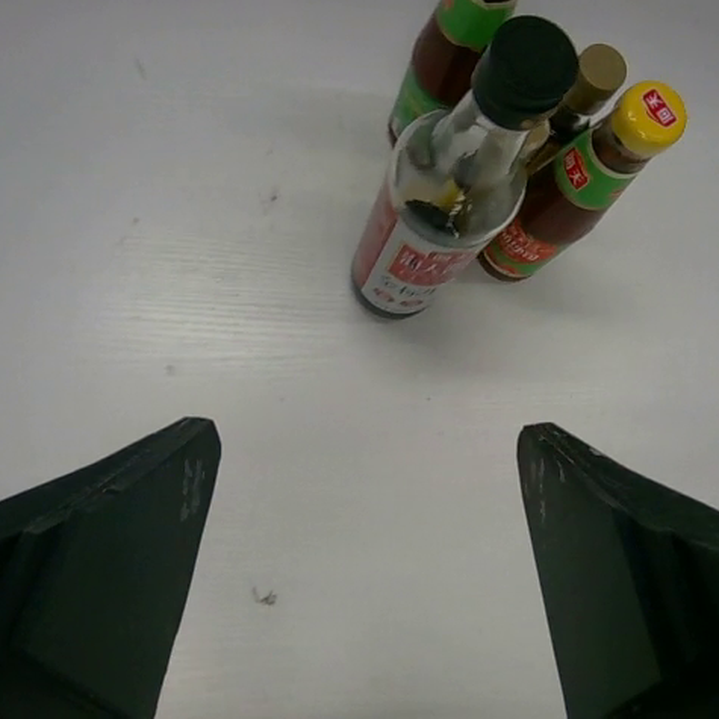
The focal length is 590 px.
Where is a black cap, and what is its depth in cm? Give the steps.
Location: (526, 71)
Edge pixels: (489, 47), (559, 99)
Apparent span = sqrt((559 - 489)**2 + (99 - 47)**2) = 87 px
Actual span ~ 2.8 cm
Depth = focal length * actual span / apparent span = 590 * 2.8 / 87 = 19.0 cm
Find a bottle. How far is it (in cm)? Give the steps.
Location: (451, 189)
Edge pixels: (400, 140), (522, 193)
Apparent span = sqrt((522 - 400)**2 + (193 - 140)**2) = 133 px
Actual span ~ 5.9 cm
Depth = focal length * actual span / apparent span = 590 * 5.9 / 133 = 26.2 cm
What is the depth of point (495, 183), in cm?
24.7
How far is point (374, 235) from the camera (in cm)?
31.9
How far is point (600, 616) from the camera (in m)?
0.096
